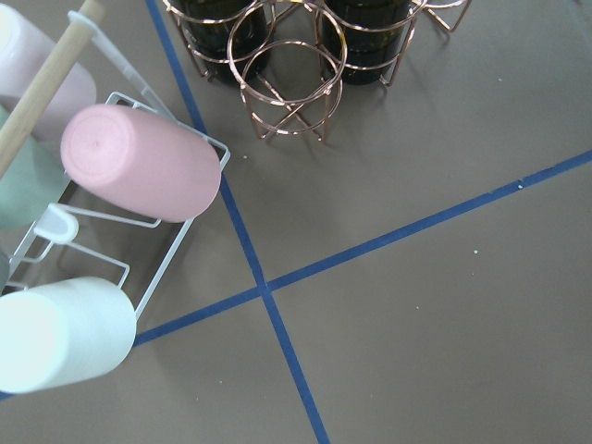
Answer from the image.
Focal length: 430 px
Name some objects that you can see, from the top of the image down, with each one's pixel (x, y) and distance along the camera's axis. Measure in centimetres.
black glass bottle: [211, 40]; 35.7 cm
black glass bottle: [364, 48]; 35.7 cm
pink cup: [141, 162]; 26.1 cm
light green cup: [35, 178]; 30.7 cm
white wire cup rack: [58, 225]; 25.0 cm
white cup: [60, 333]; 23.9 cm

